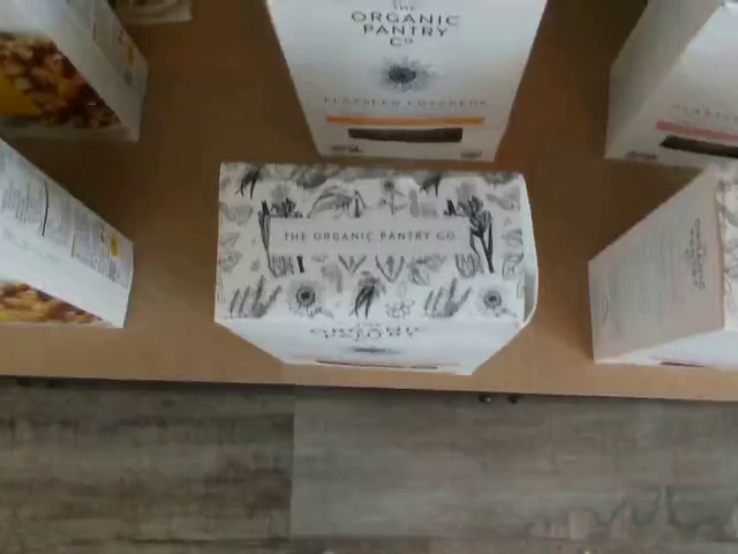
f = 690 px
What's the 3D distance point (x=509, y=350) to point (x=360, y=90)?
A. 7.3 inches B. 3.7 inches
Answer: A
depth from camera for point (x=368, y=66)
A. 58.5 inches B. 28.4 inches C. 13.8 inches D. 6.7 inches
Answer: C
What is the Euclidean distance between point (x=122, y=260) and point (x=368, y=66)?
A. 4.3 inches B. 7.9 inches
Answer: B
